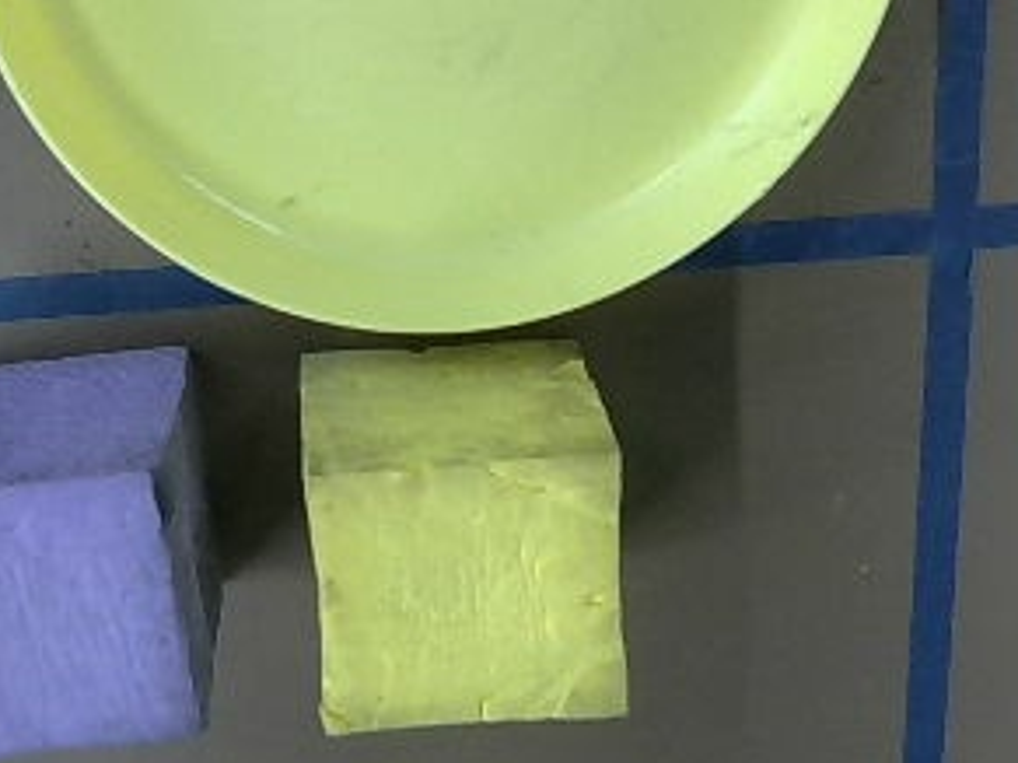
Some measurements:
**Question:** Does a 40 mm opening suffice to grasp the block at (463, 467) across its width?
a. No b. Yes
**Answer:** a

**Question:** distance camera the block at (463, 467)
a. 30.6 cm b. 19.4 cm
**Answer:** a

